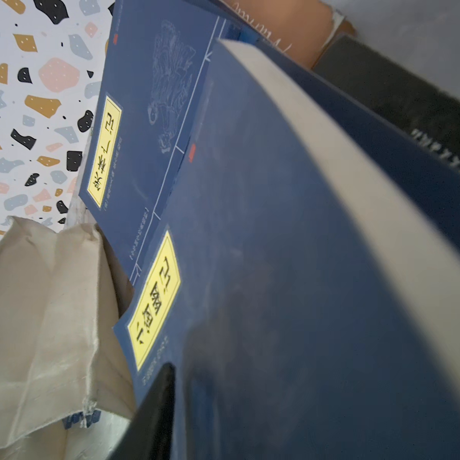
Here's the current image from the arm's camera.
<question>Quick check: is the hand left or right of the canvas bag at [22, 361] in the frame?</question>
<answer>right</answer>
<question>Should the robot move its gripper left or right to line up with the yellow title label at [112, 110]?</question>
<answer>left</answer>
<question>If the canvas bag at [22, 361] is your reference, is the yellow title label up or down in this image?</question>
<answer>up</answer>
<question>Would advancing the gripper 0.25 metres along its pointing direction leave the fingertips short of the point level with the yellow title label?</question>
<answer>no</answer>
